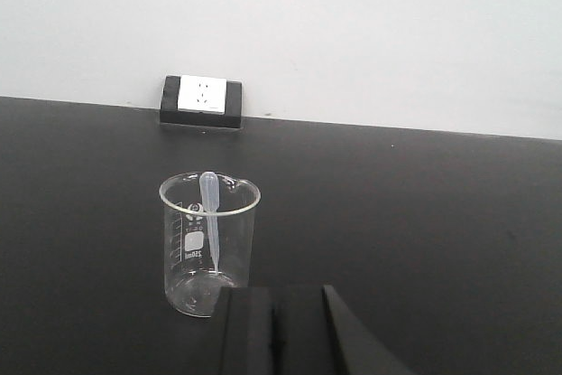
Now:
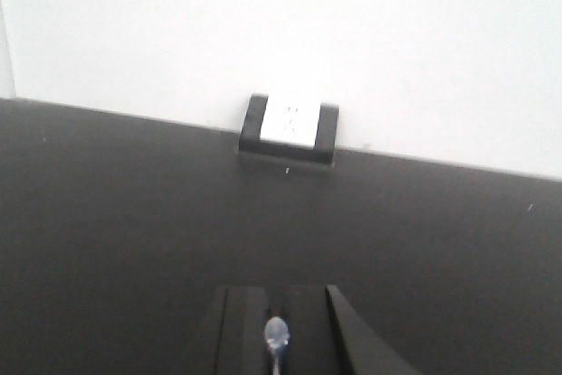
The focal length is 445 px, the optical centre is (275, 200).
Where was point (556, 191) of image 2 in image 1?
[413, 136]
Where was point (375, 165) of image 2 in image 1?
[276, 127]
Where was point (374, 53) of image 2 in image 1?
[265, 35]
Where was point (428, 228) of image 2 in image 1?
[317, 162]
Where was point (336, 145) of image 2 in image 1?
[243, 115]
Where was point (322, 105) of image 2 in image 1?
[228, 82]
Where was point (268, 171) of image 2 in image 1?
[187, 134]
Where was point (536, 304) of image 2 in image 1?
[390, 197]
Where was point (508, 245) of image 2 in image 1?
[375, 168]
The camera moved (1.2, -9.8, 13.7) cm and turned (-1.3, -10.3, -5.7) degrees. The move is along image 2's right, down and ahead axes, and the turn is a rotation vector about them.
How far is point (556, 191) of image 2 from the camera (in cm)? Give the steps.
In image 1: (413, 136)
Lens distortion: small
With the camera's turn undone = (413, 136) rotated by (1.3, 10.3, 5.7) degrees = (514, 140)
Shift in y = 140 - 191 = -51 px
Pixels from centre = 140 - 200 = -60 px
Depth = (focal length × move down - pixels from centre × move ahead) / shift = (445 × (-9.8) - (-60) × 13.7) / (-51) = (-4361 - (-822)) / (-51) = -3539 / (-51) = 69.4 cm
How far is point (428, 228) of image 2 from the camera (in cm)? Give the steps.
In image 1: (317, 162)
Lens distortion: small
With the camera's turn undone = (317, 162) rotated by (1.3, 10.3, 5.7) degrees = (404, 159)
Shift in y = 159 - 228 = -69 px
Pixels from centre = 159 - 200 = -41 px
Depth = (focal length × move down - pixels from centre × move ahead) / shift = (445 × (-9.8) - (-41) × 13.7) / (-69) = (-4361 - (-561.7)) / (-69) = -3799.3 / (-69) = 55.1 cm
